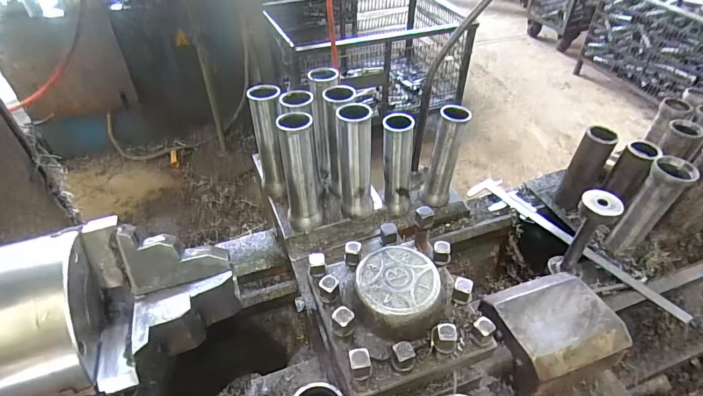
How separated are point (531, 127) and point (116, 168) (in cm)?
233.4

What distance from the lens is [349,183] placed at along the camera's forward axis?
2.109ft

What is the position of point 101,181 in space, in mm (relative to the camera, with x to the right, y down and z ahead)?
(-1305, -88, 2121)

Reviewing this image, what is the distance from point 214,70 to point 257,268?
1.581m

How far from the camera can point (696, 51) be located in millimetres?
1958

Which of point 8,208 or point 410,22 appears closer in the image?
point 8,208

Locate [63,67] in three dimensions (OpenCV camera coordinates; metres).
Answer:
(-1.383, -0.625, 1.946)

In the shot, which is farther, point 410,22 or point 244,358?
point 410,22

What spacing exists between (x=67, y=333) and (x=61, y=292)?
0.039m

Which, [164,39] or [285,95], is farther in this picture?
[164,39]

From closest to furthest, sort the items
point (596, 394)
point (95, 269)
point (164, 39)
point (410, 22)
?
point (95, 269), point (596, 394), point (164, 39), point (410, 22)

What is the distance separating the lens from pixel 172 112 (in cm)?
224.0

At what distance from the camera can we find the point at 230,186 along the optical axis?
6.763 ft

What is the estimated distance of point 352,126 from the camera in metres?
0.576

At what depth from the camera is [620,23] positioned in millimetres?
2344

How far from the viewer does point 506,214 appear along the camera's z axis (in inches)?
31.03

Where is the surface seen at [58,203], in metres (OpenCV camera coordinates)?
(-0.596, 0.011, 0.826)

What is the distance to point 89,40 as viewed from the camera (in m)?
1.950

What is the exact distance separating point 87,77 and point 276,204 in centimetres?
189.6

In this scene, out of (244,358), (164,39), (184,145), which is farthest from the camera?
(184,145)

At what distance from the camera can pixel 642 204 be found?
646mm

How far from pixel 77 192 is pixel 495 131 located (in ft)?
7.489

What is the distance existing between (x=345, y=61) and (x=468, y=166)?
3.440ft
